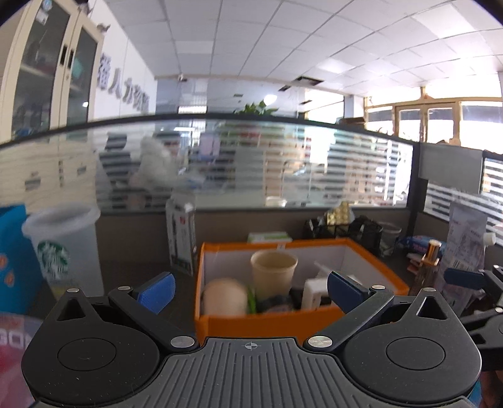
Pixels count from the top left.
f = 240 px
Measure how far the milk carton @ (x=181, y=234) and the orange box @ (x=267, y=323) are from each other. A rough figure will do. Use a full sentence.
Between the milk carton and the orange box, the distance is 30 cm.
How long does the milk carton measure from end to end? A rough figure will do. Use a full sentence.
The length of the milk carton is about 18 cm.
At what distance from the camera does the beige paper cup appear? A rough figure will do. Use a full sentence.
From the lens, the beige paper cup is about 34 cm away.
